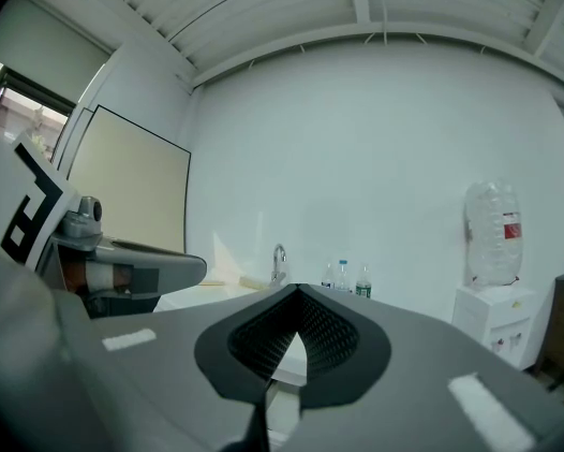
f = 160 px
What's the z-distance of the surface at [430, 79] from the camera, in metres?
Maybe 0.529m.

How far is the surface at [377, 276] away from the surface at [222, 69], in metres?
Best guess: 2.198m.

distance from the surface at [430, 79] to the surface at [180, 125], in metres?
About 2.231m.

